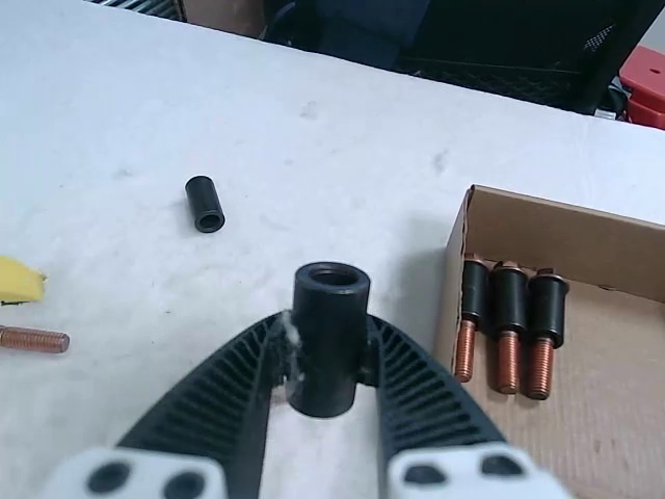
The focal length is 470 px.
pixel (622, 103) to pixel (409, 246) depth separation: 33.6 centimetres.
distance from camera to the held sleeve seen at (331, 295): 12.0 centimetres.
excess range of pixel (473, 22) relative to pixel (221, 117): 20.2 centimetres.
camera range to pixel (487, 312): 24.8 centimetres.
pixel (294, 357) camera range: 12.8 centimetres.
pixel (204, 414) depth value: 9.1 centimetres.
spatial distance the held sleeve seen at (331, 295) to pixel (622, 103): 66.3 centimetres.
